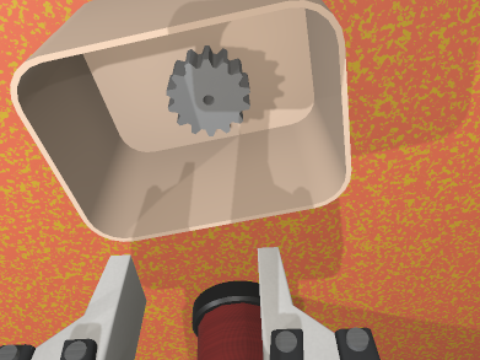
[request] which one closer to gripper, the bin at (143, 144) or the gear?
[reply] gear
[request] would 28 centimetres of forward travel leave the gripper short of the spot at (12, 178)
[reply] No
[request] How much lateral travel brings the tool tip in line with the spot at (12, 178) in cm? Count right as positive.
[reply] -15
